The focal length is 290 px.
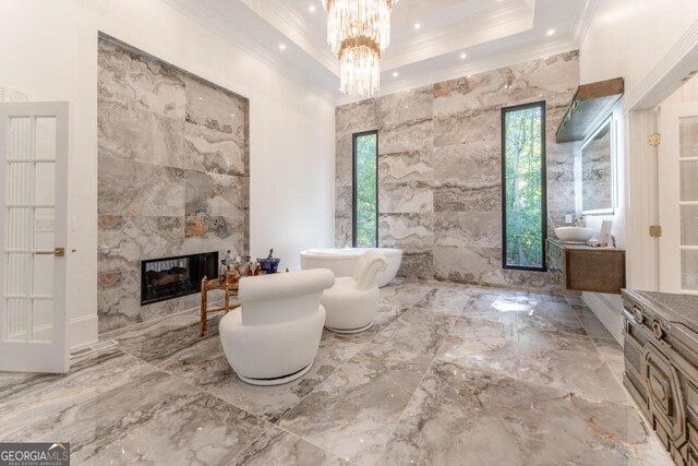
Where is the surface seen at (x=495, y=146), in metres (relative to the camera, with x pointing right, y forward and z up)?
(2.41, 4.80, 1.42)

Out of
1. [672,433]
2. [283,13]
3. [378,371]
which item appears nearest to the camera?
[672,433]

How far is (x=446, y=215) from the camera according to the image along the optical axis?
516cm

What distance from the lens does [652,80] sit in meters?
2.07

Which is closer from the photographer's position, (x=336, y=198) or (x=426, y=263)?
(x=426, y=263)

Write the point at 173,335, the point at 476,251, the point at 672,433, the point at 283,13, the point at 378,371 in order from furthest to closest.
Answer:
the point at 476,251 → the point at 283,13 → the point at 173,335 → the point at 378,371 → the point at 672,433

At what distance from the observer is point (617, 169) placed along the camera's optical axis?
2768 mm

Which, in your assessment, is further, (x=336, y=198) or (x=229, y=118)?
(x=336, y=198)

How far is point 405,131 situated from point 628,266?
13.1 ft

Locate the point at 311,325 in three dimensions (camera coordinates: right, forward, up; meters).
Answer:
(-0.27, 2.06, -0.65)

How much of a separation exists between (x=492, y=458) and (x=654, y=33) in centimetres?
299

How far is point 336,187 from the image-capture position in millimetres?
6270

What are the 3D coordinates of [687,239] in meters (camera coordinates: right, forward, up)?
(2.61, 2.25, -0.05)

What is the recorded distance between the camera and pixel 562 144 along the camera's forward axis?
4.31m

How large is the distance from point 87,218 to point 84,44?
162cm

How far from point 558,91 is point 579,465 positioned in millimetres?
4846

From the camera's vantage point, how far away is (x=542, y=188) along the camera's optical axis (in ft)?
14.8

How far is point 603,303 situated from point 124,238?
5.18 m

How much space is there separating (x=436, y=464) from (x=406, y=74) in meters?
5.63

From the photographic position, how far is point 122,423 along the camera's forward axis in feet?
5.29

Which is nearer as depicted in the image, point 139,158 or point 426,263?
point 139,158

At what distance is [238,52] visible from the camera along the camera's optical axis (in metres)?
4.20

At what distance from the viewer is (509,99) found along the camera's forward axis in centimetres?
468
